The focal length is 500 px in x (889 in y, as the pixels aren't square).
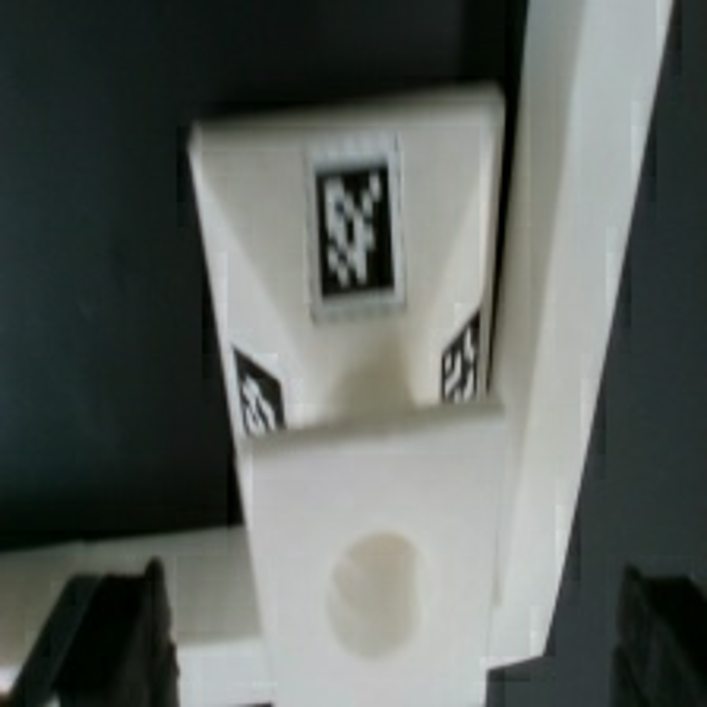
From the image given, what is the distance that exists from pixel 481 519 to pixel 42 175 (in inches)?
5.13

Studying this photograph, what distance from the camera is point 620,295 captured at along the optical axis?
0.173 m

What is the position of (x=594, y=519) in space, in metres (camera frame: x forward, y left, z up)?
(0.209, -0.099, -0.040)

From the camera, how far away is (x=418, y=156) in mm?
134

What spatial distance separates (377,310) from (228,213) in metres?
0.042

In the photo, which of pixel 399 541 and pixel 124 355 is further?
pixel 124 355

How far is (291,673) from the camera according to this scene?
4.91 inches

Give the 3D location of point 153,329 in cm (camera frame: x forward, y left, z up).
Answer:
(16.1, 6.6, 0.3)

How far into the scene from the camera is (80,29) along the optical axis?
0.130 metres

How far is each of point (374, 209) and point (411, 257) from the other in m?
0.013

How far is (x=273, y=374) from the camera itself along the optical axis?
0.142m

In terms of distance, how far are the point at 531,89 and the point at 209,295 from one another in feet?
0.334

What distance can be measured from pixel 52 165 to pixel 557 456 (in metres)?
0.156

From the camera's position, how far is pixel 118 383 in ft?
0.547

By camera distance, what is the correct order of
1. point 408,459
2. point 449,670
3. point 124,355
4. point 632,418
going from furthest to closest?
point 632,418
point 124,355
point 449,670
point 408,459

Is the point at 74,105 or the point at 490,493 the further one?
the point at 74,105

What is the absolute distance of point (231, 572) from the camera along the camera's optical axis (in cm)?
18.1

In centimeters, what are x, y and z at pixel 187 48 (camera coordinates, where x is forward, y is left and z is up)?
(13.4, 4.6, 4.5)

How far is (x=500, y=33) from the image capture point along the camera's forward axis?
140 millimetres

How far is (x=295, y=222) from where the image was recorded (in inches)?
5.26

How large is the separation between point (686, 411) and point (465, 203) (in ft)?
0.391

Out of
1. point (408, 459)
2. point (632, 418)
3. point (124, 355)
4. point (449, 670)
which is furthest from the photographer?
point (632, 418)

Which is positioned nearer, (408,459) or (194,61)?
(408,459)
